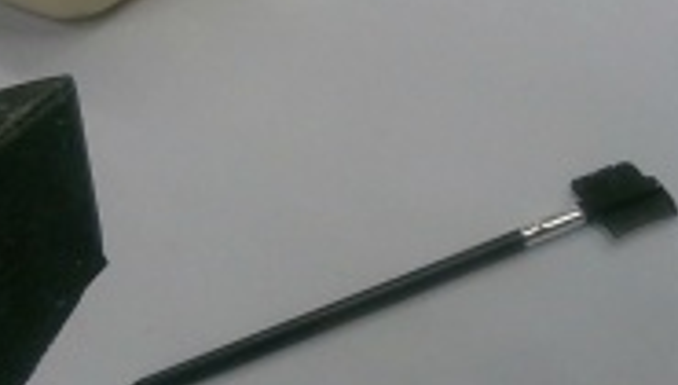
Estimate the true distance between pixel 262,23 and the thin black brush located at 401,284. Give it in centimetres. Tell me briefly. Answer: It comes to 14.5 cm.
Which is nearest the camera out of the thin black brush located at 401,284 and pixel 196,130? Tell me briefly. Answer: It looks like the thin black brush located at 401,284 is nearer.
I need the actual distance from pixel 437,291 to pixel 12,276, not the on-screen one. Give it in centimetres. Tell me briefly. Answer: Around 15.5 cm, point to point.
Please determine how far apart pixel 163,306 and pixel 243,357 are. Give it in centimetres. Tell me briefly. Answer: That's roughly 3.2 cm.
